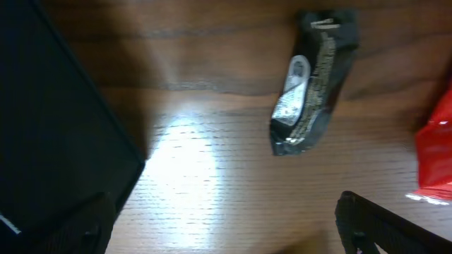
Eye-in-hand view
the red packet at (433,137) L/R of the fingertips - Right.
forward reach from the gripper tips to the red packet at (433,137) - 4.5 cm.
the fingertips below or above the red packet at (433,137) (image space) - Below.
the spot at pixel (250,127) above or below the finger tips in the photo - Above.
